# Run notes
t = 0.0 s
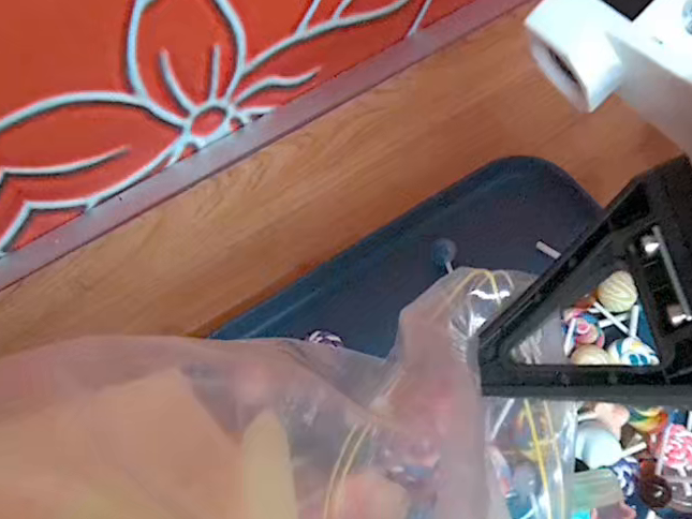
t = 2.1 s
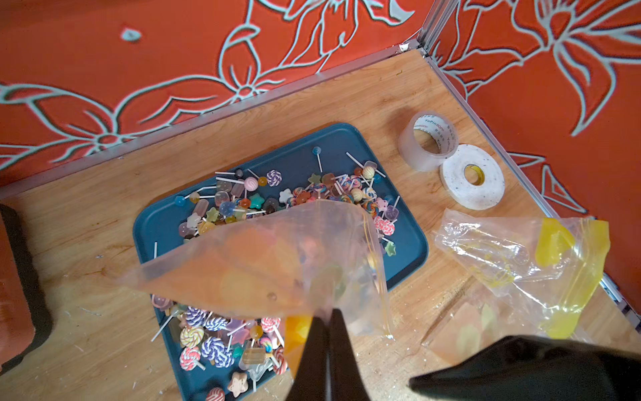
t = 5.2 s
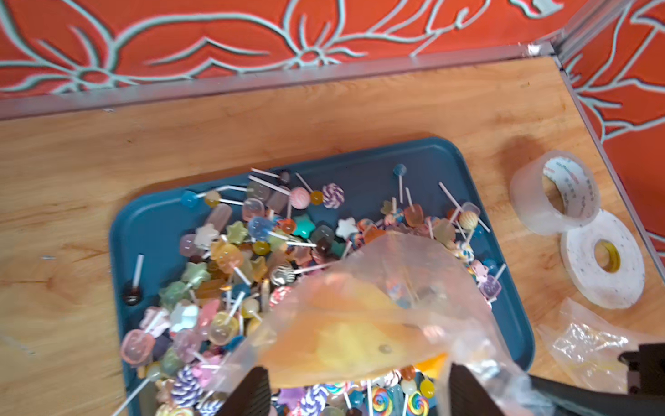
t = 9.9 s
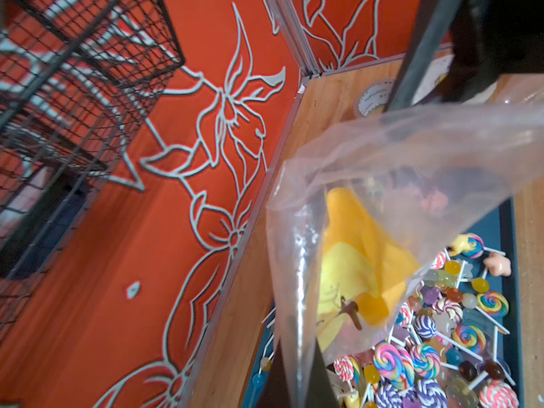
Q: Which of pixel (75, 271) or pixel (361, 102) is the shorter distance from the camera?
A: pixel (75, 271)
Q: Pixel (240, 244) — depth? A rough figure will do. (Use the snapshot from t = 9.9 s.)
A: 47 cm
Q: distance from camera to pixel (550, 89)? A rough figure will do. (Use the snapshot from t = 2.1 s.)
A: 41 cm
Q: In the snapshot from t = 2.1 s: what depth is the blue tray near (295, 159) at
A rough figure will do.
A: 39 cm
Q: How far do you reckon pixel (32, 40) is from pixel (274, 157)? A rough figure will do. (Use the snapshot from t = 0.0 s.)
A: 14 cm
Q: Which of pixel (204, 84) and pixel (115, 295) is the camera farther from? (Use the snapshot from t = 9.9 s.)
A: pixel (204, 84)
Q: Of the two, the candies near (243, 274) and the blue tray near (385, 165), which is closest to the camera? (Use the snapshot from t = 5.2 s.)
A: the candies
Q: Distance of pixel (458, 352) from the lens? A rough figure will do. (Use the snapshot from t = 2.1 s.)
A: 33 cm
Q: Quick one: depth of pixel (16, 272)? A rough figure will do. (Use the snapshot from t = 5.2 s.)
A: 28 cm
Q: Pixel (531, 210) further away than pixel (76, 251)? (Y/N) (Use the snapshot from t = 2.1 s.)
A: Y
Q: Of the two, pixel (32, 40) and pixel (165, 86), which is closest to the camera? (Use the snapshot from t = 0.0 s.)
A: pixel (32, 40)
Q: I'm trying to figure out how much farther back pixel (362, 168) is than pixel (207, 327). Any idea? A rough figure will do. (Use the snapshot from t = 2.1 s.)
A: 10 cm
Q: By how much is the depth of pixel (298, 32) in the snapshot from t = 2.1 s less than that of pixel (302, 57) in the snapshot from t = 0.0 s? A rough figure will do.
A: 10 cm
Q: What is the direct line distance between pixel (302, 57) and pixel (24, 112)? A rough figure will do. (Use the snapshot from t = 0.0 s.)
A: 17 cm
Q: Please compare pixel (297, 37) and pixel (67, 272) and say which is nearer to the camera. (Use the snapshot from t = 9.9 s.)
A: pixel (67, 272)
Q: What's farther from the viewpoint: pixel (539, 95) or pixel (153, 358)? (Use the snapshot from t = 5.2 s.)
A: pixel (539, 95)
